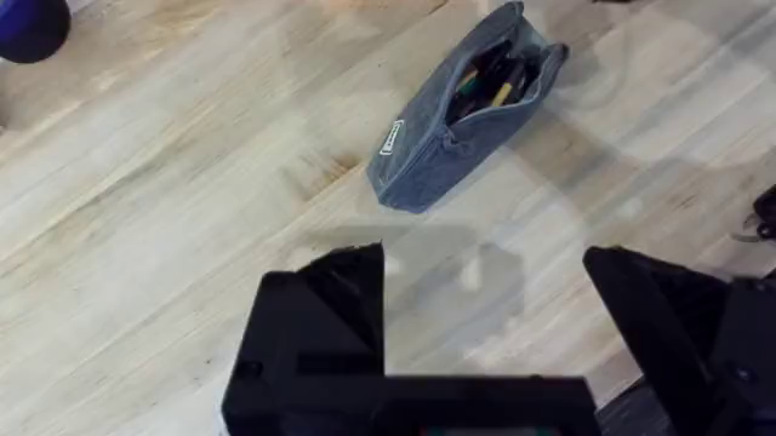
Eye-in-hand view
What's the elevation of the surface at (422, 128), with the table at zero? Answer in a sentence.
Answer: It's 3.5 inches up.
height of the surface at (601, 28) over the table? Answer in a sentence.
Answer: Its height is 0.0 inches.
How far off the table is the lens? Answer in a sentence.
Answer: It's 18.5 inches up.
